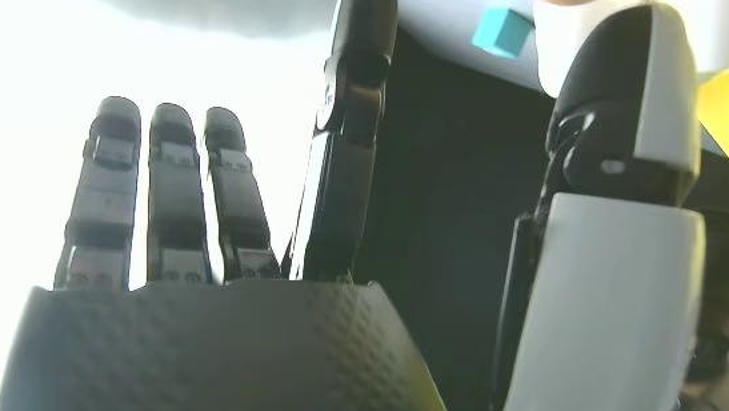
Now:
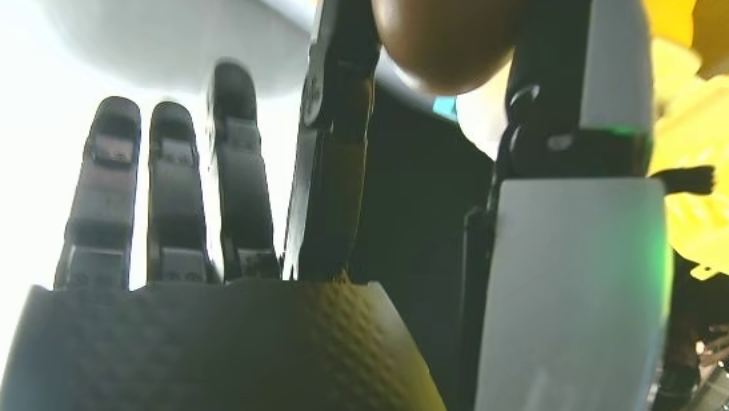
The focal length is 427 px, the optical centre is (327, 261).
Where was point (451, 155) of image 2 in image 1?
[486, 106]
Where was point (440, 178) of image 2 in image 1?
[474, 132]
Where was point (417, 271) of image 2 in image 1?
[450, 234]
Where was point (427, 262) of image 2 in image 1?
[460, 224]
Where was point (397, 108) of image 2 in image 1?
[427, 56]
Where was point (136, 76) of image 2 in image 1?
[132, 13]
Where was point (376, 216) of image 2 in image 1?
[405, 175]
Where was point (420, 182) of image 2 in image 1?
[453, 137]
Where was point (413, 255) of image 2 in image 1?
[446, 217]
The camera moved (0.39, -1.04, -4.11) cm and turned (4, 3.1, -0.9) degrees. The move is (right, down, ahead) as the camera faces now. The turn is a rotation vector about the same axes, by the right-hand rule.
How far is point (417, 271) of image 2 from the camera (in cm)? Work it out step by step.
In image 1: (450, 234)
Lens distortion: small
Corrected for the turn = (450, 234) rotated by (-4, -3.1, 0.9) degrees = (425, 266)
Shift in x = 425 - 417 = 8 px, too small to triangulate
Estimated depth ≈ 72.5 cm
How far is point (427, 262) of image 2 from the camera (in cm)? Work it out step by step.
In image 1: (460, 224)
Lens distortion: small
Corrected for the turn = (460, 224) rotated by (-4, -3.1, 0.9) degrees = (435, 256)
Shift in x = 435 - 427 = 8 px, too small to triangulate
Estimated depth ≈ 72.7 cm
